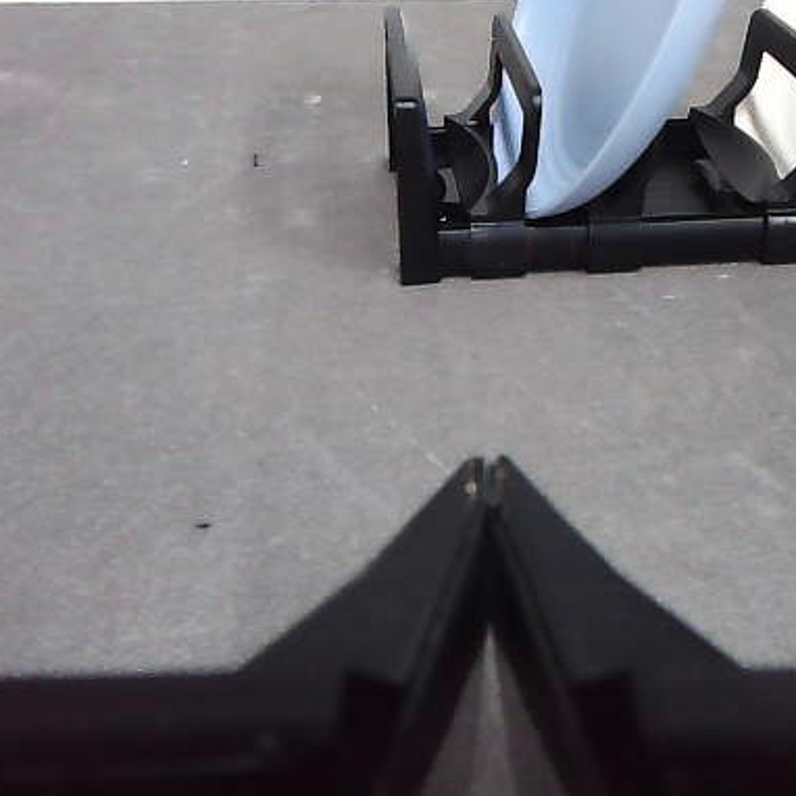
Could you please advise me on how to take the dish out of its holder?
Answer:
Please grip it gently by its rim and lift it straight up so that it clears the dividers.
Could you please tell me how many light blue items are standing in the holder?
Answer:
There is one light blue item standing in the holder.
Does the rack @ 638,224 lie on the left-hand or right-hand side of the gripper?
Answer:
right
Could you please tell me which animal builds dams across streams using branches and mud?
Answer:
The beaver.
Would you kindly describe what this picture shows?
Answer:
A black gripper points across a grey surface towards a black rack with a dish standing upright in it.
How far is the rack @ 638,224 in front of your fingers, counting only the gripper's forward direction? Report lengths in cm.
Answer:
25.7 centimeters
